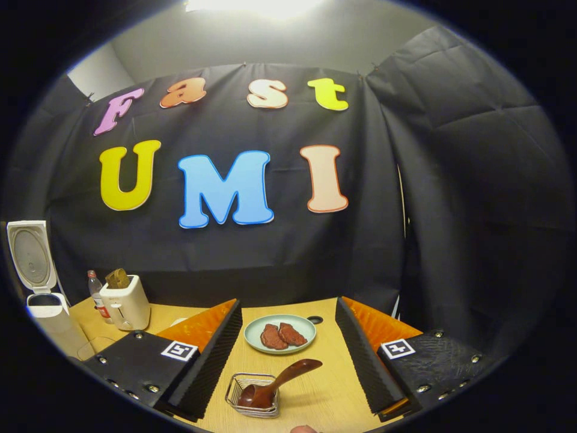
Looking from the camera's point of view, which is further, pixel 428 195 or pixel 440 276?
pixel 428 195

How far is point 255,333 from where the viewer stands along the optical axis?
445mm

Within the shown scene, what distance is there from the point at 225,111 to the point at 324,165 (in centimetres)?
49.7

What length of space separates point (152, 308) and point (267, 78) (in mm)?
1282

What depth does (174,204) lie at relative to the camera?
0.621 metres

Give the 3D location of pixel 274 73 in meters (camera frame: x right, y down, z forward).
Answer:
(-0.073, -0.845, 0.734)

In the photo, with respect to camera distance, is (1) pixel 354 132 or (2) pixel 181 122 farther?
(1) pixel 354 132

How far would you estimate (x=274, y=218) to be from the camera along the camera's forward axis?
2.226 ft

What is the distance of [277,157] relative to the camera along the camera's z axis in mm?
698

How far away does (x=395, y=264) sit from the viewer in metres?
0.699

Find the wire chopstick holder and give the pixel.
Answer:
(252, 397)

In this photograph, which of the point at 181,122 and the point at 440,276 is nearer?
the point at 440,276

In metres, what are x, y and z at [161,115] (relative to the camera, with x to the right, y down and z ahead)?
(-0.573, -0.520, 0.614)

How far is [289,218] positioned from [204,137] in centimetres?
49.4

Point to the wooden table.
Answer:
(322,397)

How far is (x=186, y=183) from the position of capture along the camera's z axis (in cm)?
63.2

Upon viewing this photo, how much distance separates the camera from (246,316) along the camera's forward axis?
0.559 meters

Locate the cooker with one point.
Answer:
[45,300]

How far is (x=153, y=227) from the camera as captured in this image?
59.9 cm

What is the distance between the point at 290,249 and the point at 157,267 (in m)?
0.523

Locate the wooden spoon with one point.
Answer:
[279, 379]
